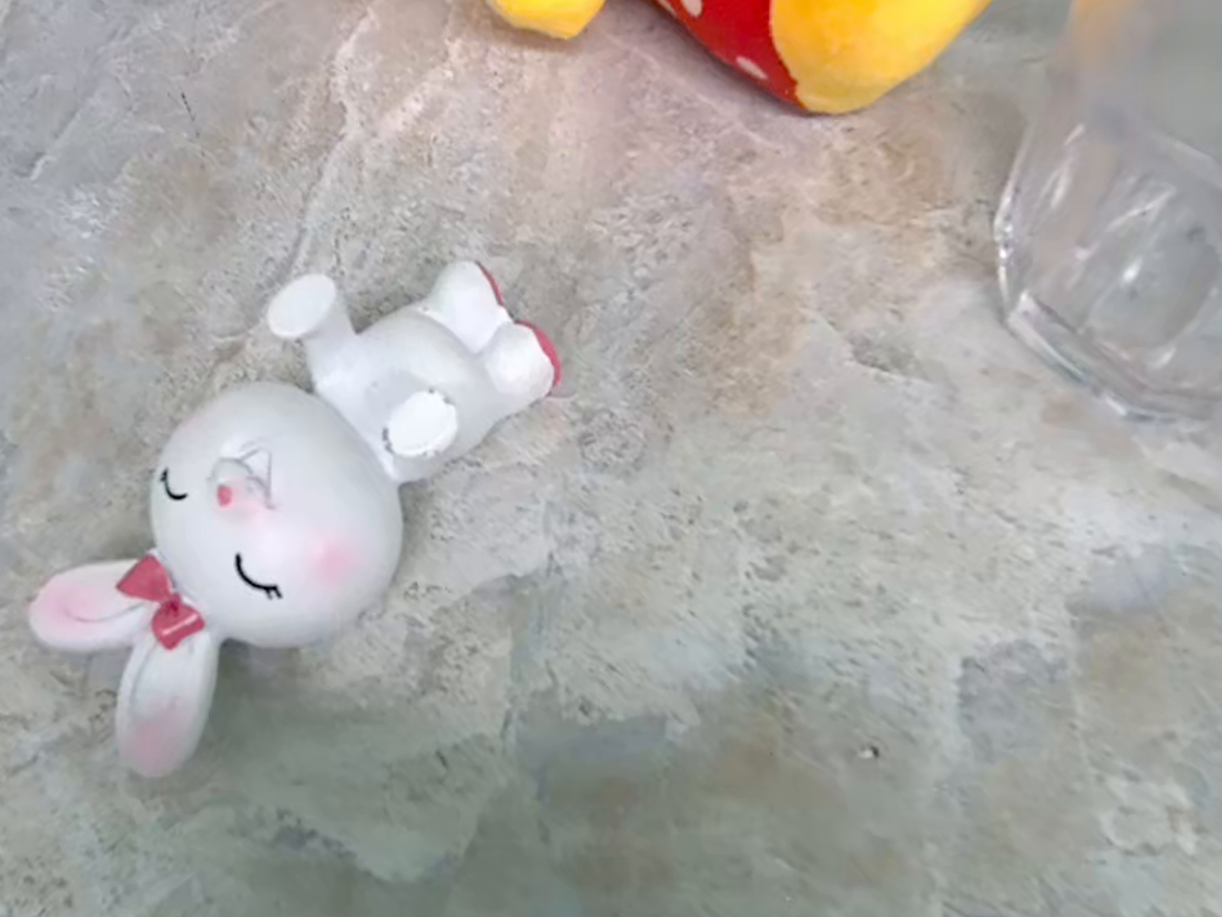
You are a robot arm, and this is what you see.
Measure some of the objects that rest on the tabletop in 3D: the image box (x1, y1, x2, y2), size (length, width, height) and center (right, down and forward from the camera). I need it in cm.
white bunny figurine: [29, 261, 559, 777]; [9.2, 3.6, 4.0]; [-4.6, 0.5, 16.6] cm

